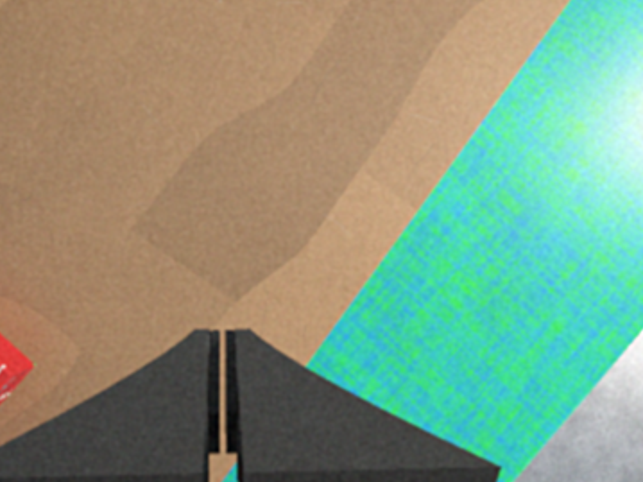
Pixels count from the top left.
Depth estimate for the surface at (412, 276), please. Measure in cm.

20.4 cm

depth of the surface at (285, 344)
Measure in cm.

19.4 cm

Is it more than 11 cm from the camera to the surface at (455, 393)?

Yes

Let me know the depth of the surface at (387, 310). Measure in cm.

20.2 cm

